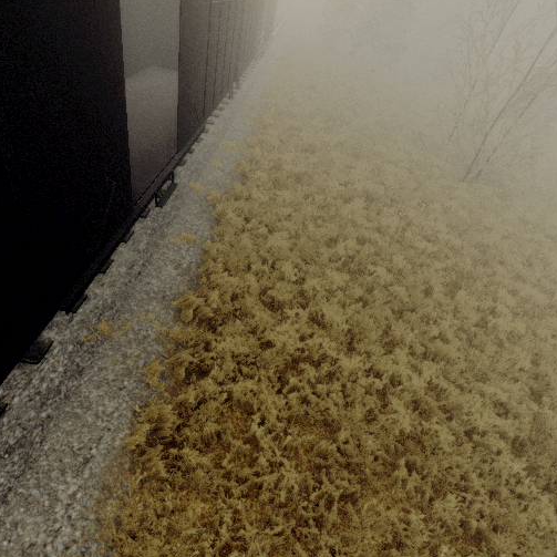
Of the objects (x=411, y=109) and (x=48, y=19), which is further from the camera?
(x=411, y=109)

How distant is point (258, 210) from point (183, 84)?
11.7ft

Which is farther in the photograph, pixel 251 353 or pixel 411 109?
pixel 411 109

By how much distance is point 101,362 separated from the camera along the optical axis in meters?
5.62

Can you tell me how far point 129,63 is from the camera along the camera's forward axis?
12.0 meters

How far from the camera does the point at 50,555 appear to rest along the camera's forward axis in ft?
12.9

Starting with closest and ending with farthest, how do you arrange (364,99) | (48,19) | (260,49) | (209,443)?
(48,19) → (209,443) → (260,49) → (364,99)

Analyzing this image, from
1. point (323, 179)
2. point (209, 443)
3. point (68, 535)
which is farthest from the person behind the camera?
point (323, 179)

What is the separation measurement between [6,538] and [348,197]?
11.1 m

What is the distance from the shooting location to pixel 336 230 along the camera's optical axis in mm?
10345

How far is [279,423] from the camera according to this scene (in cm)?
578

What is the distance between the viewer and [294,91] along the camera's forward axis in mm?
20337

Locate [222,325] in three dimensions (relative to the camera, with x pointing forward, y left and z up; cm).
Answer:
(718, 114, -91)

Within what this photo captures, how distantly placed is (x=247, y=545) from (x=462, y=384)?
4968 millimetres

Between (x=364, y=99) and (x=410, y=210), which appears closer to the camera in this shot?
(x=410, y=210)

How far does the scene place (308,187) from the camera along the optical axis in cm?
1207

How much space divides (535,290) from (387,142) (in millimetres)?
11004

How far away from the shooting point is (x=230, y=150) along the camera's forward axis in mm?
12746

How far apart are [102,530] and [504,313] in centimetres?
960

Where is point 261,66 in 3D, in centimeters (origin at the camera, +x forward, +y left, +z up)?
(2457, 120, 1521)

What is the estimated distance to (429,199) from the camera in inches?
518
